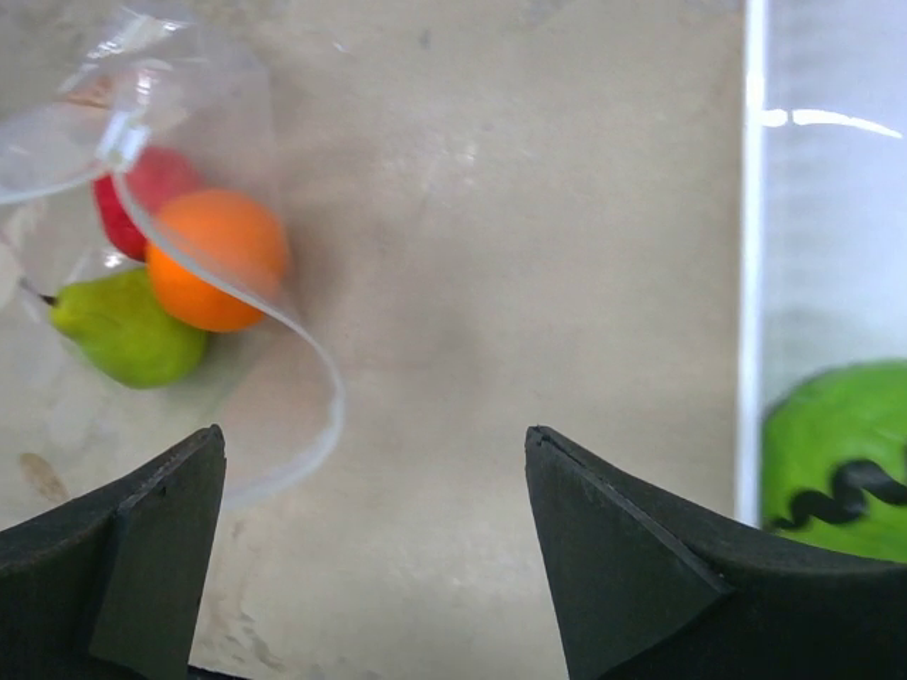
How big is the gap between the gripper tips and the yellow-green fruit located at (143, 347)?
A. 0.221 m
B. 0.359 m
Answer:
A.
I need to center on the orange fruit located at (223, 227). Shift left or right?
A. left
B. right
Answer:
A.
Compute the distance along the gripper's forward axis from the finger tips to the orange fruit located at (223, 227).
A. 0.051 m
B. 0.169 m
C. 0.093 m
D. 0.028 m
Answer:
B.
